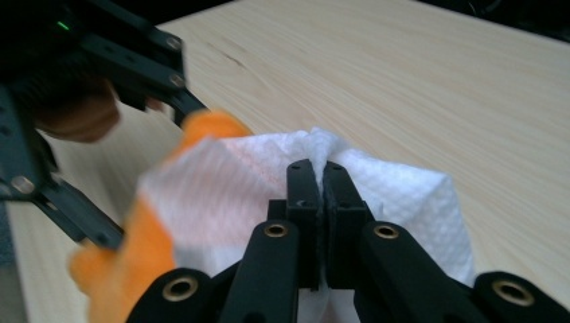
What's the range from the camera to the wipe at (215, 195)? About 0.102 m
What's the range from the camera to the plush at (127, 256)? About 0.093 m
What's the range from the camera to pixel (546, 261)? About 0.185 m
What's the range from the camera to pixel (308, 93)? About 0.322 m
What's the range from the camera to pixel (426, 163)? About 0.245 m
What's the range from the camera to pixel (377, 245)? About 0.062 m
